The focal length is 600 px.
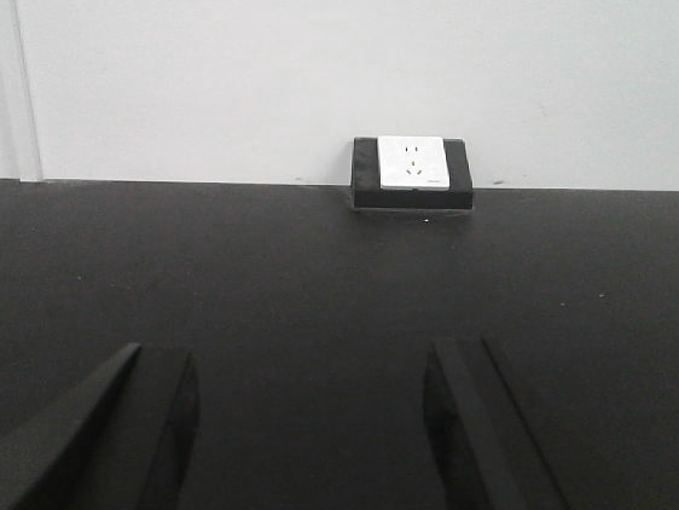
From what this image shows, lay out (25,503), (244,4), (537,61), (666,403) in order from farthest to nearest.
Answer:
(537,61)
(244,4)
(666,403)
(25,503)

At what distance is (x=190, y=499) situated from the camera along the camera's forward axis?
1.049ft

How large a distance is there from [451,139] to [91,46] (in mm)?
466

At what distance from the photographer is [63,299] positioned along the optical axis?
50.1 cm

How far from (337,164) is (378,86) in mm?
115

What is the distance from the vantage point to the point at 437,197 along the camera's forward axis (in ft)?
2.38

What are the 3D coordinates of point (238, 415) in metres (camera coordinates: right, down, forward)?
(-0.064, 0.101, 0.380)

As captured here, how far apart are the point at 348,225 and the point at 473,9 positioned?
0.30m

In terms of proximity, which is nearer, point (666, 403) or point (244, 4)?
point (666, 403)

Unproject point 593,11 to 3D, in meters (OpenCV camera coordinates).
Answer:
(0.304, -0.293, 0.723)

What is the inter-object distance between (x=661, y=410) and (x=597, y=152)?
0.48 metres

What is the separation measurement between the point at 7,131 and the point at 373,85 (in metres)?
0.47

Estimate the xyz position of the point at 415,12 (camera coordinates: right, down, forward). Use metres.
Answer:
(0.090, -0.291, 0.713)

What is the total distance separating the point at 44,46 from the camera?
70.5cm

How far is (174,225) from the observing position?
0.65 metres

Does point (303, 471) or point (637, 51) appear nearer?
point (303, 471)

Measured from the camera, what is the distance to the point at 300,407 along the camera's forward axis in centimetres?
39.0

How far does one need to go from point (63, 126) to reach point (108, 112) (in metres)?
0.06

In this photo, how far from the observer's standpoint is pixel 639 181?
0.82 metres

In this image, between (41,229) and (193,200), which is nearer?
(41,229)

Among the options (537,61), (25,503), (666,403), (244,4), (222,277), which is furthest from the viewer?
(537,61)

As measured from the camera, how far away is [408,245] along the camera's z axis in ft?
2.06

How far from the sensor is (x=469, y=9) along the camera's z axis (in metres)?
0.71
